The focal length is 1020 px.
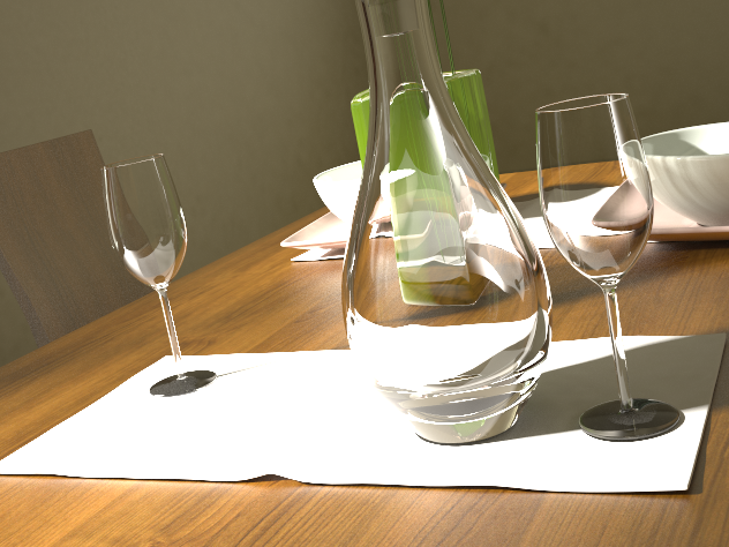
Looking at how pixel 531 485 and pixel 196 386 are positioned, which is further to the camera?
pixel 196 386

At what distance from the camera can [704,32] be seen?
608 centimetres

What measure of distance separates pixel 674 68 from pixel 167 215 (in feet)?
18.9

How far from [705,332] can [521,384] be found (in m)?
0.26

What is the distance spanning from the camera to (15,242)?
69.9 inches

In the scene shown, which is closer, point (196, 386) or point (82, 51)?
point (196, 386)

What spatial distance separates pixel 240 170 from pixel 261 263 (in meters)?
4.04

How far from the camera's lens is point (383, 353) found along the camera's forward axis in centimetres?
73

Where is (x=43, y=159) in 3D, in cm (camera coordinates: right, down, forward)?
(-61, -21, 189)

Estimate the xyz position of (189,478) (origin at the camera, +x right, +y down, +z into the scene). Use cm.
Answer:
(-14, 16, 80)

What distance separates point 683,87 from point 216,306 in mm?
5441

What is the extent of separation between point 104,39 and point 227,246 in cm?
130

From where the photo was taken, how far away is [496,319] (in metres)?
0.71

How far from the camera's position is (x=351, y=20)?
6753 mm

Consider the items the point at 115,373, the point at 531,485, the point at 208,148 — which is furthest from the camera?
the point at 208,148

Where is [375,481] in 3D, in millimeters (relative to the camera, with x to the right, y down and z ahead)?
(7, 147, 732)

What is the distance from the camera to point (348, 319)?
755 mm

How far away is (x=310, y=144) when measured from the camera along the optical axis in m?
6.20

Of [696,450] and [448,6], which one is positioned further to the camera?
[448,6]

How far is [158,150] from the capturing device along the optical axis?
4.91 meters

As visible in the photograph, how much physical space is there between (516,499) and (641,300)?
1.37 ft

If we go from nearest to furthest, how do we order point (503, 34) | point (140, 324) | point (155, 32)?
point (140, 324) < point (155, 32) < point (503, 34)

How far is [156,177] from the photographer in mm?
962
